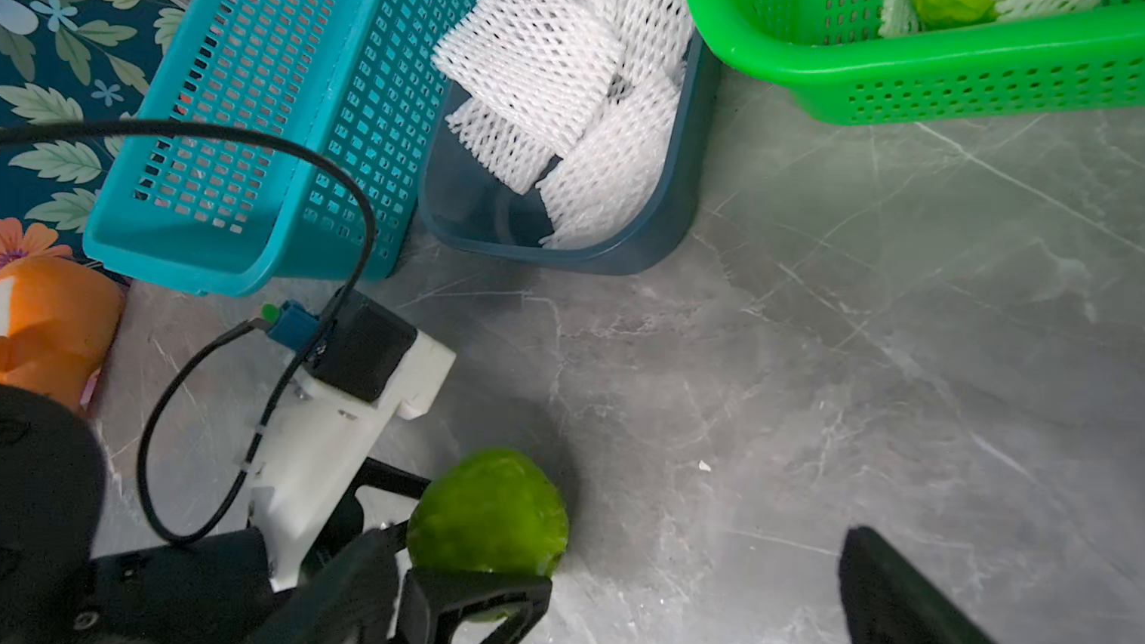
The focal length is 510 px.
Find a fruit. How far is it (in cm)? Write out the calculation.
Pixel: (487, 522)
Endpoints: (417, 506), (566, 515)
Size in the image = √((566 - 417)² + (515 - 506)²) = 149 px
Actual size ≈ 6.6 cm
Distance = focal length · actual size / size in the image = 510 · 6.6 / 149 = 22.6 cm
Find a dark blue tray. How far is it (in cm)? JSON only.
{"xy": [477, 214], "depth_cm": 33.5}
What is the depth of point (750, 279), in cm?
26.9
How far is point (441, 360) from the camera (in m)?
0.201
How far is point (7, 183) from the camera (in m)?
0.545
